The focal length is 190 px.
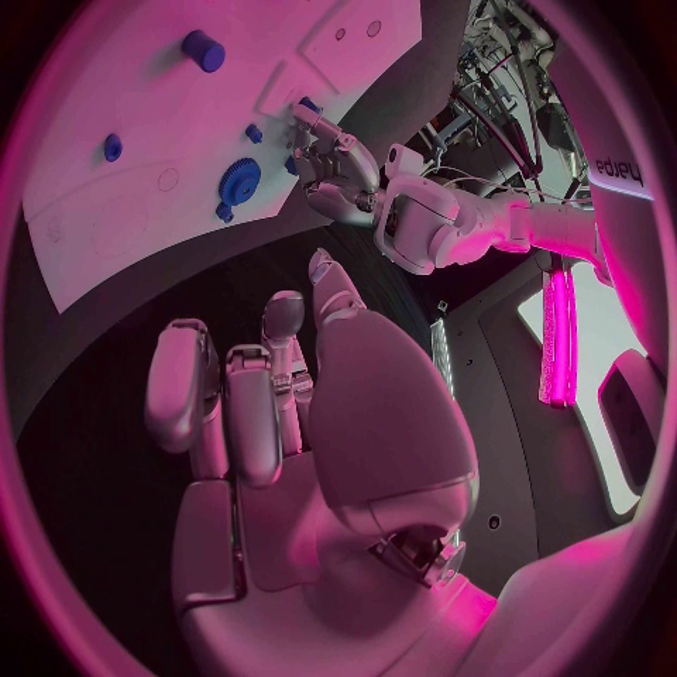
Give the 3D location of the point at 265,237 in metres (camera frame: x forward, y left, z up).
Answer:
(0.427, 0.165, 0.199)

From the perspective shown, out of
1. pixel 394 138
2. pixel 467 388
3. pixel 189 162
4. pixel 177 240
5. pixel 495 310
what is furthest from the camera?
pixel 495 310

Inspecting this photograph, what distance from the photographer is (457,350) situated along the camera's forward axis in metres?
1.940

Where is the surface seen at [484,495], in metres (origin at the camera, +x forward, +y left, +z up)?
(0.826, -0.971, -0.810)

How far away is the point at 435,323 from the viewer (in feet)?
8.580

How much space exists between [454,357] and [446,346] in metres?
0.256

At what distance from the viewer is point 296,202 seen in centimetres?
39.9

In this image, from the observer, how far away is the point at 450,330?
2.278 m

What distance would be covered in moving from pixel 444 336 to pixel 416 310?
495mm

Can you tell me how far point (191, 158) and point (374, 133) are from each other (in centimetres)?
40.3

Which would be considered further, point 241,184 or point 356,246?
point 356,246

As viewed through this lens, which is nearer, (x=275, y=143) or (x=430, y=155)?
(x=275, y=143)

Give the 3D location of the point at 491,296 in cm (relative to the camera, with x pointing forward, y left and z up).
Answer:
(211.5, -224.0, 47.0)

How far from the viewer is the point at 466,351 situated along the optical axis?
71.85 inches

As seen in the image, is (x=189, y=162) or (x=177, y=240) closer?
(x=189, y=162)

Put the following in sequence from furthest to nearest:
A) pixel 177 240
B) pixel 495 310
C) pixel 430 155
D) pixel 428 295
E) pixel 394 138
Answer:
pixel 428 295, pixel 495 310, pixel 430 155, pixel 394 138, pixel 177 240

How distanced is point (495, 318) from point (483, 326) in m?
0.192

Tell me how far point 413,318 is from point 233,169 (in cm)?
246.2

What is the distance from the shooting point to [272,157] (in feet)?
0.713

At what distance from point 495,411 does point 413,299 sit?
1728mm

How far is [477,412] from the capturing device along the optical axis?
1275mm

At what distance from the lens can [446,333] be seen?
230.3cm

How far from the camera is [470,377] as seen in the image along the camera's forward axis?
1.571 m
